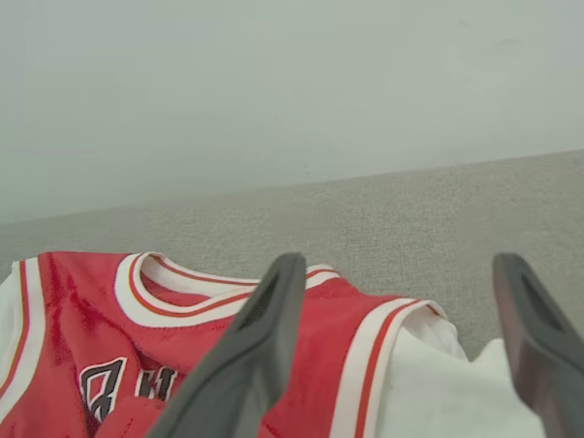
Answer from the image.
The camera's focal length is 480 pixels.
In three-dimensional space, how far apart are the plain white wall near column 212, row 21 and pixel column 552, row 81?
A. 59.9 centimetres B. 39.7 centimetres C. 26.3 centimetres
B

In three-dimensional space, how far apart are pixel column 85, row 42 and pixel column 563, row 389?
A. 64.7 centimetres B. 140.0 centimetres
A

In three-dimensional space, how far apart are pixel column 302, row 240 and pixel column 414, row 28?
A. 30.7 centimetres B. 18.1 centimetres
A

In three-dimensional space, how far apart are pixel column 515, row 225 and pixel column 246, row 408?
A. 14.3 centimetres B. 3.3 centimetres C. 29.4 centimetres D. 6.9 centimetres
C

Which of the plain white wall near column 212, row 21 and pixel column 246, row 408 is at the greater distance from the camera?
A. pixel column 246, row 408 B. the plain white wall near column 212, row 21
B

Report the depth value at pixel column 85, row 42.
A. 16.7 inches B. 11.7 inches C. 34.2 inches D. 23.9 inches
D

